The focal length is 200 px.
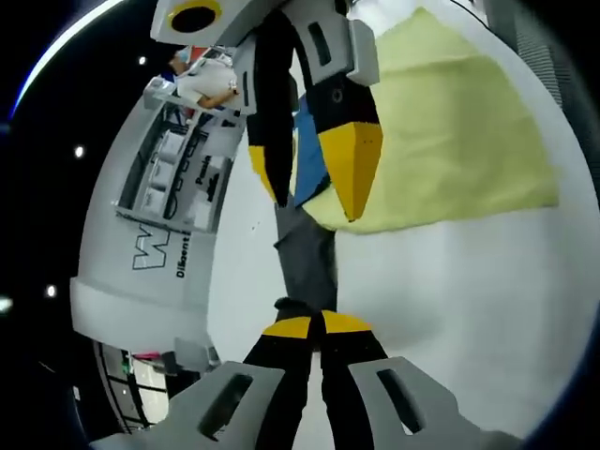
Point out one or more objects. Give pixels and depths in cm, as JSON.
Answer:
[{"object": "yellow template", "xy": [450, 131], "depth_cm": 13.1}]

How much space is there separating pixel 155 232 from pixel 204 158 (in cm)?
127.4

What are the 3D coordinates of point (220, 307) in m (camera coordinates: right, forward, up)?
(-0.315, 0.655, -0.307)

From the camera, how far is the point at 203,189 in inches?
97.67

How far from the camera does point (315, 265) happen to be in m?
0.25

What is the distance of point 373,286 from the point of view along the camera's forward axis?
175mm

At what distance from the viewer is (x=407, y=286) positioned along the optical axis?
0.15m

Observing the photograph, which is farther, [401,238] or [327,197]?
[327,197]

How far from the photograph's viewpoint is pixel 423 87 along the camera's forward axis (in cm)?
15.6

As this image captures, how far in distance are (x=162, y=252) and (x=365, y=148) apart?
8.925 feet

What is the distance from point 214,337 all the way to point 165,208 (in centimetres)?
166.9

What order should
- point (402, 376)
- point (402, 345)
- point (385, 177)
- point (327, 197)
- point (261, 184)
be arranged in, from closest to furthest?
point (402, 376) < point (402, 345) < point (385, 177) < point (327, 197) < point (261, 184)

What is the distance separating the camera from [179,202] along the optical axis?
2.27 metres

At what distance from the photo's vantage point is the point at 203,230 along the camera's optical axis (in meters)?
1.88

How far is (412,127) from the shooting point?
166 mm

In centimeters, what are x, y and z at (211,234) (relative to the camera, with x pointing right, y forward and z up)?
(-55.2, 108.5, -5.8)

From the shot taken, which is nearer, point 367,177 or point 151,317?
point 367,177

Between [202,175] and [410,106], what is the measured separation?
2865mm
